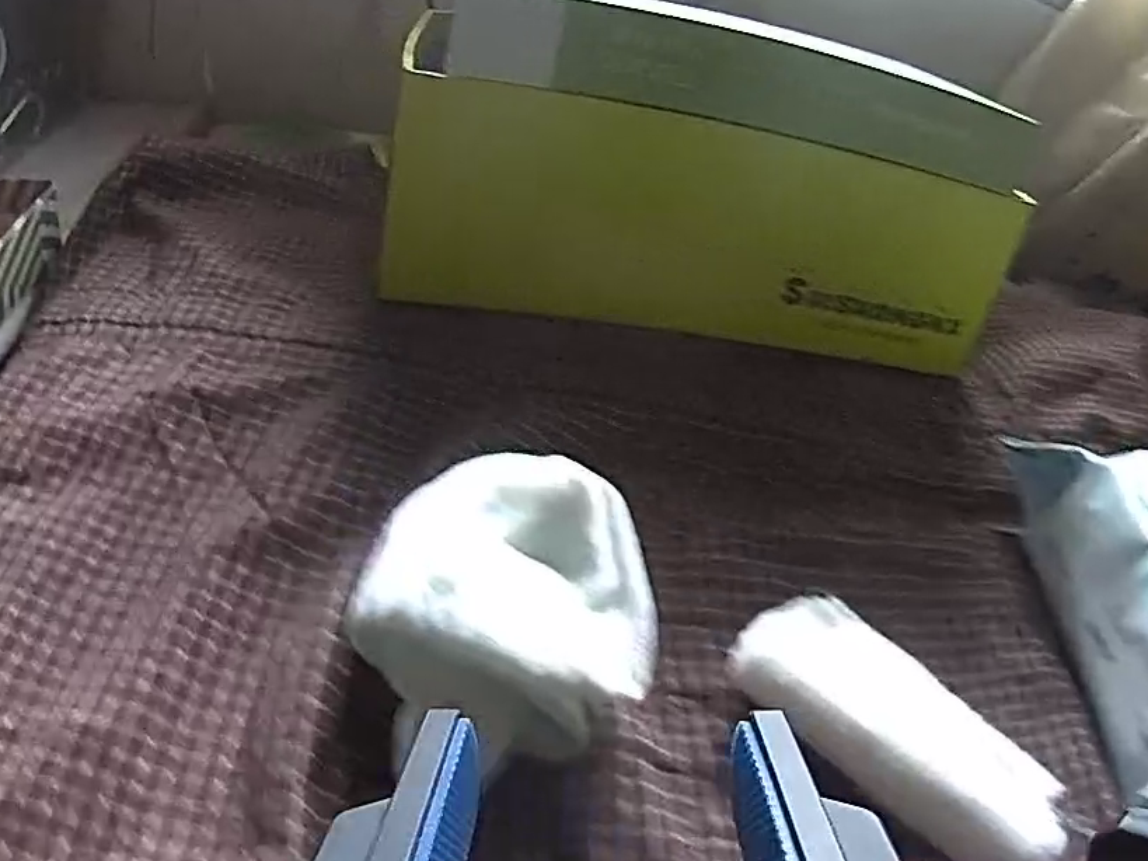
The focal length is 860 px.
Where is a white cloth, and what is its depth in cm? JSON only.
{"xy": [503, 605], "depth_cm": 18.2}
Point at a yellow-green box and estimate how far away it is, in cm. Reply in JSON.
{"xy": [527, 199], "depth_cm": 31.3}
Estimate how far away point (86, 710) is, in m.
0.182
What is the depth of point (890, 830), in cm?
21.0
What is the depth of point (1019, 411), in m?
0.376
